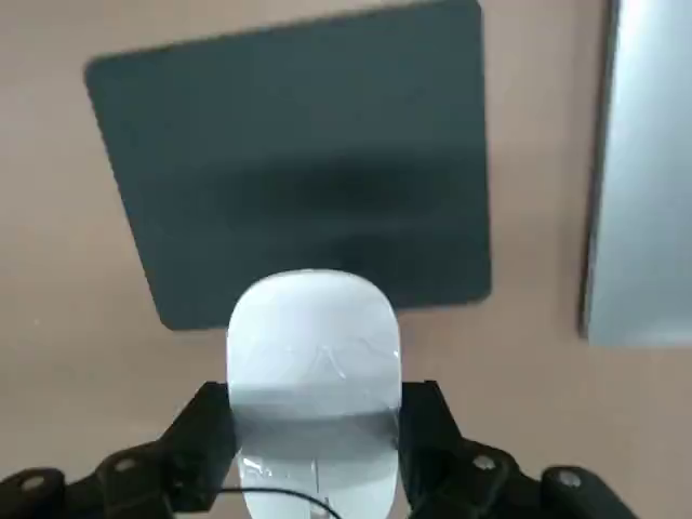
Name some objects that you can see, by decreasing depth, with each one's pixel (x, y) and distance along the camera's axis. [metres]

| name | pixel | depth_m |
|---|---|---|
| silver laptop | [638, 292] | 0.235 |
| dark gray mouse pad | [356, 144] | 0.225 |

